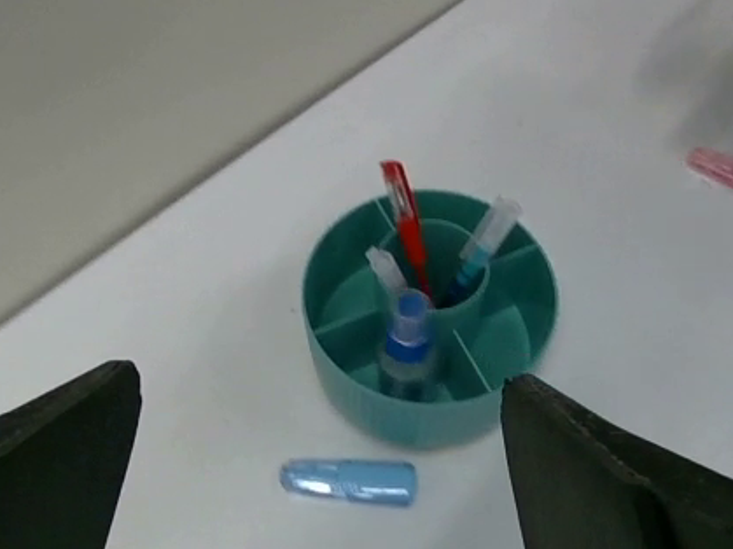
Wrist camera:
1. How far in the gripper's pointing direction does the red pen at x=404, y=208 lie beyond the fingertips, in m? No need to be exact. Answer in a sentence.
Depth-wise, along the approach, the red pen at x=404, y=208 lies in front of the fingers by 0.20 metres.
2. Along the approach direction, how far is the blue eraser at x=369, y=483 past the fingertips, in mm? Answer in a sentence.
To be level with the blue eraser at x=369, y=483, the gripper must still advance 103 millimetres.
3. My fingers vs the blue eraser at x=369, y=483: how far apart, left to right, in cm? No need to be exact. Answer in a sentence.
The sideways correction needed to align the end effector with the blue eraser at x=369, y=483 is 2 centimetres to the right.
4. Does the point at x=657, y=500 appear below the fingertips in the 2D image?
Yep.
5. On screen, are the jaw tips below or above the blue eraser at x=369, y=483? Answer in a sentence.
In the photo, the jaw tips are above the blue eraser at x=369, y=483.
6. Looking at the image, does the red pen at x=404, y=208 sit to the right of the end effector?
yep
